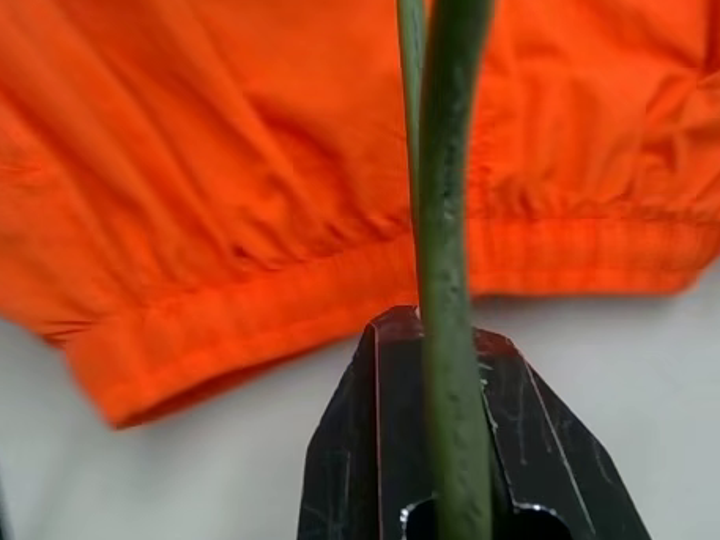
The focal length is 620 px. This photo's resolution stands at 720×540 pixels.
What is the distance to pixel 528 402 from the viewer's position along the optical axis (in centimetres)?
6.6

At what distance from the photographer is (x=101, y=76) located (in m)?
0.170

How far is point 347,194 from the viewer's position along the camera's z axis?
0.172m

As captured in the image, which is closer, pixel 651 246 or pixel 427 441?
pixel 427 441

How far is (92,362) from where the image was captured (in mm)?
157

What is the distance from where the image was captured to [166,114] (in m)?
0.173

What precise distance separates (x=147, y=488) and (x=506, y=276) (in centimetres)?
12.2

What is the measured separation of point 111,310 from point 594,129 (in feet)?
0.447

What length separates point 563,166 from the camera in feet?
0.548

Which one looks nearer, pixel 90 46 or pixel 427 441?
pixel 427 441

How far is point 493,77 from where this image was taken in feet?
0.558

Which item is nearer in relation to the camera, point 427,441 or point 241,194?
point 427,441

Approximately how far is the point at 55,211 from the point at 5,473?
80 millimetres

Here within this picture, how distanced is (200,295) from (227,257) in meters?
0.012

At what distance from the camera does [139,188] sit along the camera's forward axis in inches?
6.48

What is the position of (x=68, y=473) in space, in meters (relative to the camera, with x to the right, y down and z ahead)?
(-0.085, 0.060, 0.182)

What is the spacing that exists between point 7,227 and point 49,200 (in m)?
0.012

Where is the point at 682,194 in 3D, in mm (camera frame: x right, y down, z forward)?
(88, -21, 165)

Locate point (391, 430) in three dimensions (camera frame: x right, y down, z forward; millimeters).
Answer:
(3, 16, 63)

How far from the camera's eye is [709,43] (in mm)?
180

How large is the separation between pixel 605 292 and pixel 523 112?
0.054m
